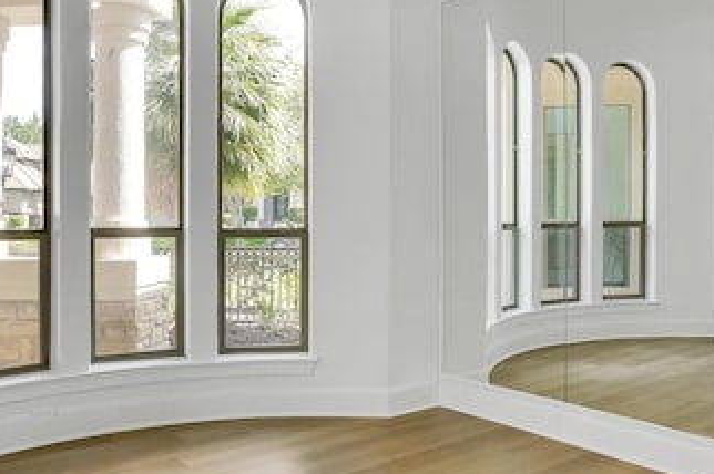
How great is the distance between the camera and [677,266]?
3588mm

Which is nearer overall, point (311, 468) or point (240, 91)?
point (311, 468)

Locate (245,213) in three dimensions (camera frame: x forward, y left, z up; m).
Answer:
(4.52, 0.70, 0.15)

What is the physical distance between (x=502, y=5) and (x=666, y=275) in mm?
1889

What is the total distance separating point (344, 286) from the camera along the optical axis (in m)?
4.54

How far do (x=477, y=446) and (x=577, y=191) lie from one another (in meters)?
1.52

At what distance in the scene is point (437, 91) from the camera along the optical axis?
15.4ft

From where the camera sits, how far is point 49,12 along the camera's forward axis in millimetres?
3992

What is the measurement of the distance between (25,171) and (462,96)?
8.70 ft

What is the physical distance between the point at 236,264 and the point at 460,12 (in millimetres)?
2163

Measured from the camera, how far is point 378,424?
4.34 metres

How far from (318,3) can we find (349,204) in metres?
1.28

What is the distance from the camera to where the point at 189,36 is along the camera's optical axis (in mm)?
4296

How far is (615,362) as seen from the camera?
12.6 feet

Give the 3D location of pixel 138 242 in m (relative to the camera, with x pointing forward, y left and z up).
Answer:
(4.32, 1.30, -0.03)

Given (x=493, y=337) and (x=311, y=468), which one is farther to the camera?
(x=493, y=337)

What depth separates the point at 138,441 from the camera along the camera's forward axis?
13.2 feet

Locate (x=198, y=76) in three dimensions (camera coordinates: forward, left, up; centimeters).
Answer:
(432, 95, 97)

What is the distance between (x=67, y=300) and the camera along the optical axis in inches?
158

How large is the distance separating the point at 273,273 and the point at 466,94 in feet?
5.57

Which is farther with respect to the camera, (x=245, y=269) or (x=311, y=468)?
(x=245, y=269)
